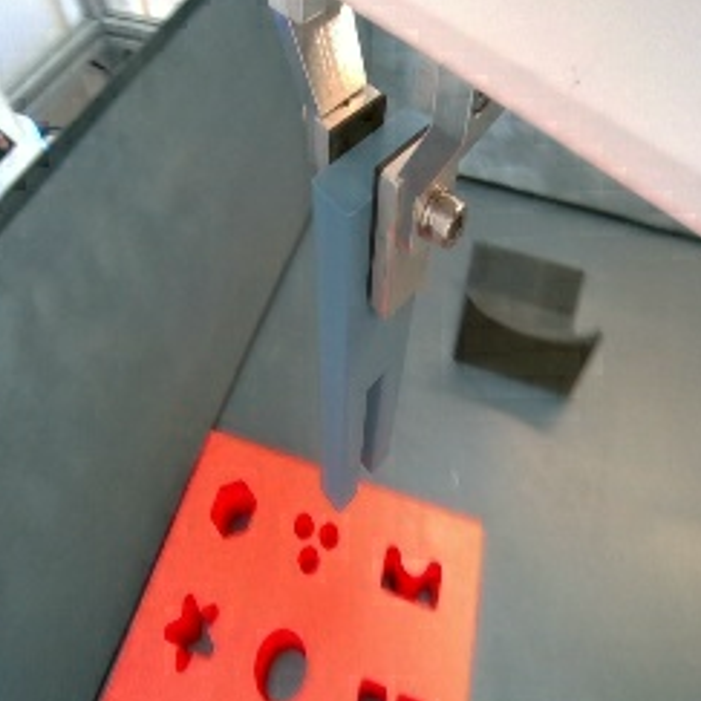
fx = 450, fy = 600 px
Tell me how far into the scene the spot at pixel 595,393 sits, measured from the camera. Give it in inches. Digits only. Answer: 18.0
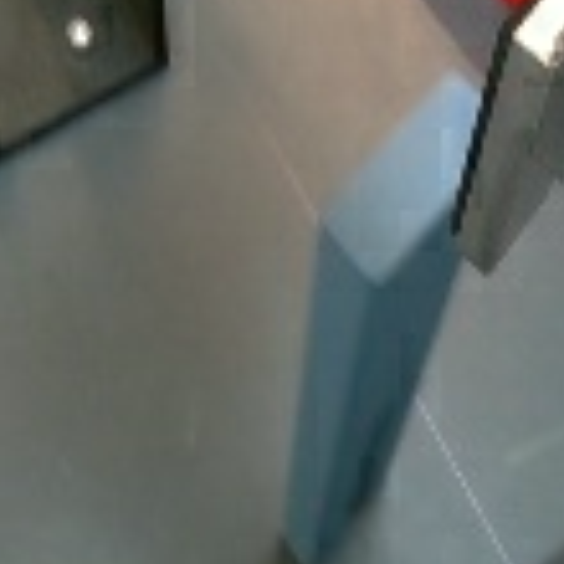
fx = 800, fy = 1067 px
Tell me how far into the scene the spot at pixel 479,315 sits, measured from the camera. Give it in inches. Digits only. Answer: 12.3
